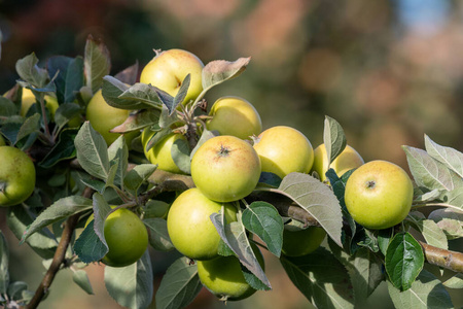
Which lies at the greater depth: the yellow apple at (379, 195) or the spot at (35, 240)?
The spot at (35, 240)
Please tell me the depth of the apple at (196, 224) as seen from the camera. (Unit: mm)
604mm
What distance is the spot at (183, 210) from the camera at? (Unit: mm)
612mm
